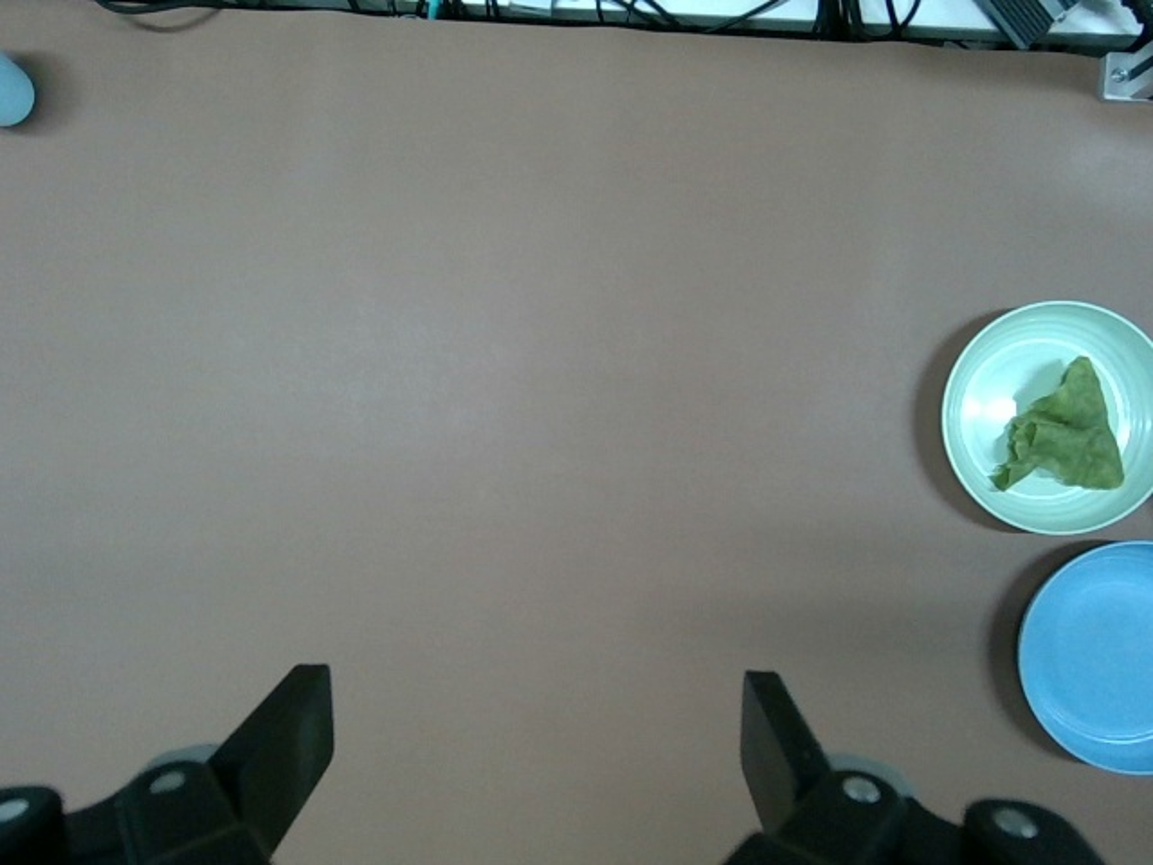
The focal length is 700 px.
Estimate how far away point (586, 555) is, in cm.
61.9
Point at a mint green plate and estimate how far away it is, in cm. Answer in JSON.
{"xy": [1015, 361], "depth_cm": 59.9}
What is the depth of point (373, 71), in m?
0.624
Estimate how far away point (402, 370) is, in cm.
62.3
